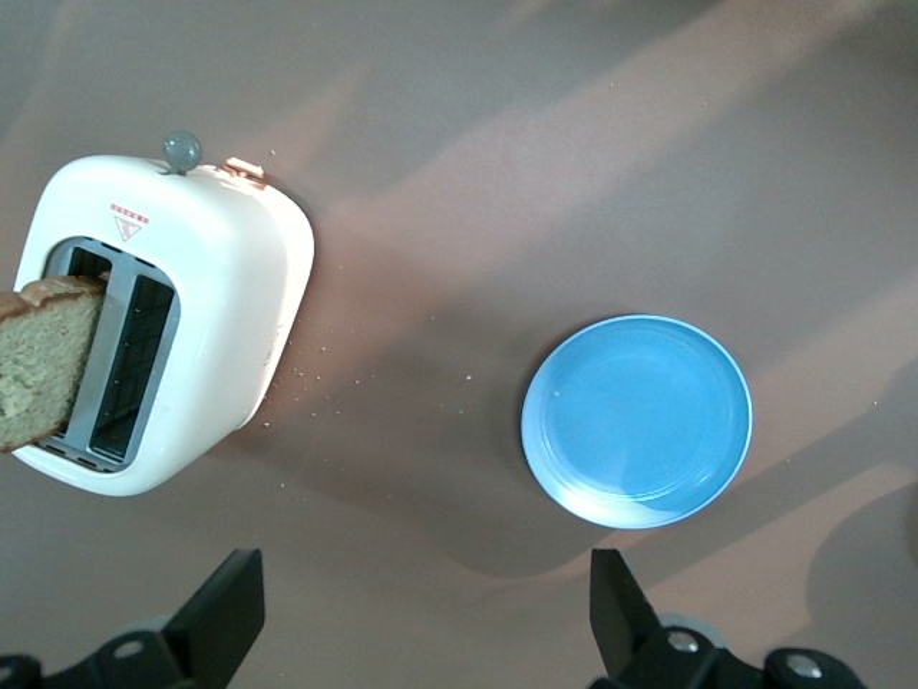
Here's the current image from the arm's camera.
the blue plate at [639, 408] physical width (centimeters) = 20.0
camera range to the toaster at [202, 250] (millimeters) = 330
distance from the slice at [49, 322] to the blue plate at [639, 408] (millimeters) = 445
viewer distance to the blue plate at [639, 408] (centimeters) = 50.3
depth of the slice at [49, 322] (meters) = 0.320
